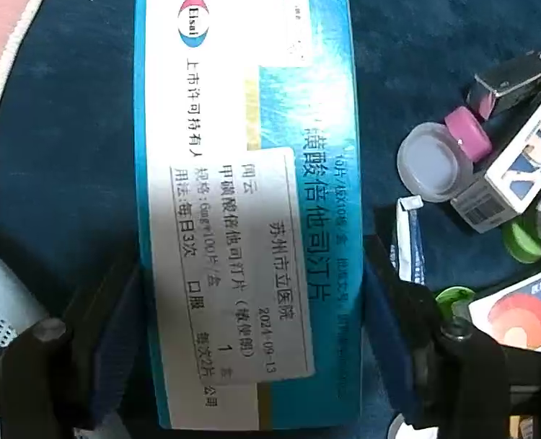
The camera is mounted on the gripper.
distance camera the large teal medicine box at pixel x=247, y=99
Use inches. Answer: About 3.7 inches from the camera.
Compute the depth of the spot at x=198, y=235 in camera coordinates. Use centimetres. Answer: About 9.9 centimetres.
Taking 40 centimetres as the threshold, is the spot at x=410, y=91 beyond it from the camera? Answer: no
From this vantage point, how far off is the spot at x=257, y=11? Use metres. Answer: Approximately 0.091 metres.
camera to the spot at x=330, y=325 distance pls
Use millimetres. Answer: I'd say 106 millimetres.
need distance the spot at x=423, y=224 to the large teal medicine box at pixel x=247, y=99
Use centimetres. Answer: Looks like 14.7 centimetres.
